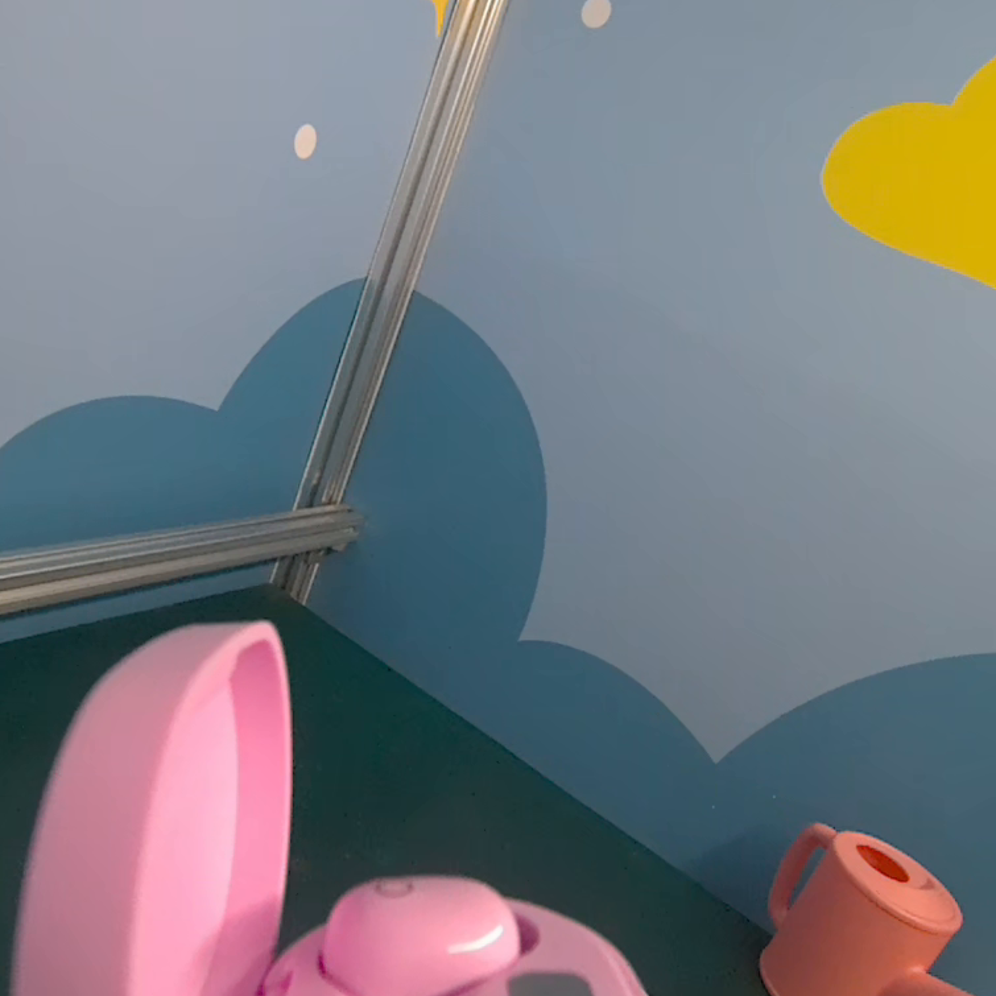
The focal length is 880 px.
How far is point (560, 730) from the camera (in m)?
0.822
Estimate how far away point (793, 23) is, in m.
0.659
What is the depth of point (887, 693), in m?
0.694
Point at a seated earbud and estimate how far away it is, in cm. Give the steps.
Location: (453, 949)
Endpoints: (323, 943), (519, 943)
Size in pixels = 519 − 323 = 196 px
Real size ≈ 2.0 cm
Depth = focal length × real size / size in pixels = 880 × 2.0 / 196 = 9.0 cm
